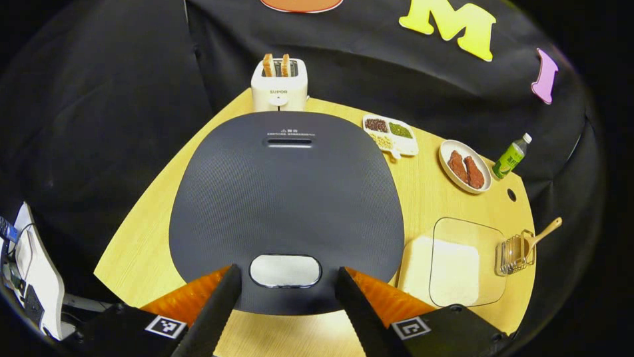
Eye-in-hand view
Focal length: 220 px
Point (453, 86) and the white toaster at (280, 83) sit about 580 mm from each other.
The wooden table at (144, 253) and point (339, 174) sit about 361 mm from each other.
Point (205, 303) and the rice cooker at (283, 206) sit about 108 mm from each other.
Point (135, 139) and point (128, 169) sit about 146 mm from each other.
